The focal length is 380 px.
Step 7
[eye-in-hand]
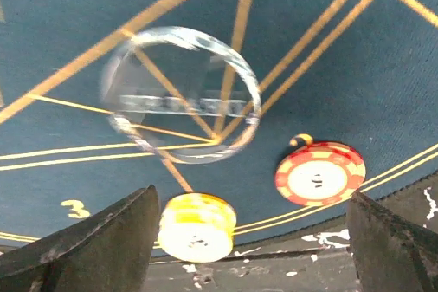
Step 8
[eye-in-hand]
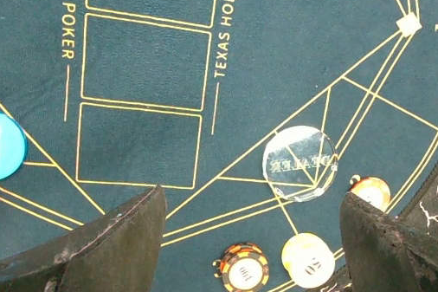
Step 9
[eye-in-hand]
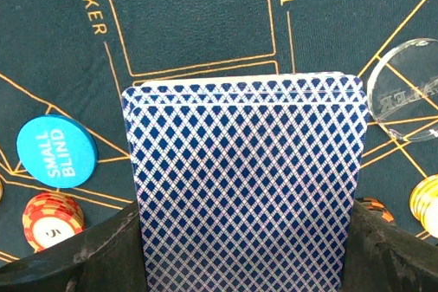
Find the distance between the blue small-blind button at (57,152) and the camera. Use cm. I'd say 23.8 centimetres.
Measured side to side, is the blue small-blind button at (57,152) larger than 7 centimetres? Nope.
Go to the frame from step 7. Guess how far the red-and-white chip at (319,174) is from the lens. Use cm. Somewhere near 18.1 centimetres.
